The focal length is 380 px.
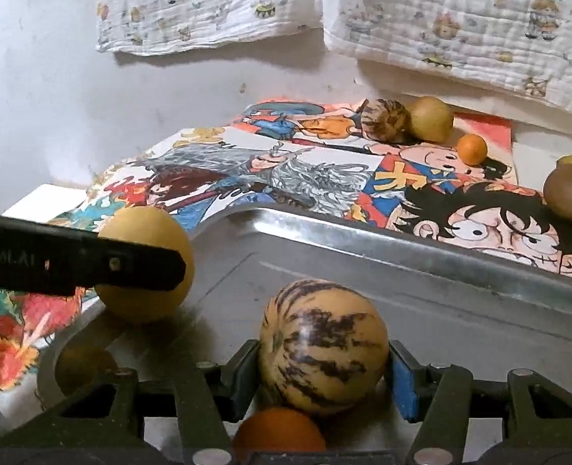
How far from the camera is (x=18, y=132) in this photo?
1.085m

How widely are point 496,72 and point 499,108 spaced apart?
0.165 feet

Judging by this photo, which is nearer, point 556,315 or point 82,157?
point 556,315

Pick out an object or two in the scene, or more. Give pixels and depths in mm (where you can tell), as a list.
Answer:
- smooth orange fruit (279,428)
- metal tray (495,279): 200 mm

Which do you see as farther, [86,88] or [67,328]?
[86,88]

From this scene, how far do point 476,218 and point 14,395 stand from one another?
0.340 meters

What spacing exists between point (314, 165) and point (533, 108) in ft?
0.962

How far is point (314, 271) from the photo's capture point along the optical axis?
231 mm

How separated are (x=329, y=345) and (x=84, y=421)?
0.237ft

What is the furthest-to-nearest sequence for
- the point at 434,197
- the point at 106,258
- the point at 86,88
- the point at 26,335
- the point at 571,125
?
1. the point at 86,88
2. the point at 571,125
3. the point at 434,197
4. the point at 26,335
5. the point at 106,258

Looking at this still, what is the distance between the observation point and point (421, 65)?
1.322 ft

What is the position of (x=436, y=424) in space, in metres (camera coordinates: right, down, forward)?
(0.028, 0.037, 0.062)

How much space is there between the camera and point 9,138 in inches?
45.51

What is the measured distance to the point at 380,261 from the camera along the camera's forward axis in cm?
23.4

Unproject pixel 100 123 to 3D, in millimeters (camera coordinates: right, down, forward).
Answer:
(-457, -271, 821)

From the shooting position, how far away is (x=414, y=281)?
0.216m

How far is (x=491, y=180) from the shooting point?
32.8 centimetres

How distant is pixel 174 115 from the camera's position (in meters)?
0.693
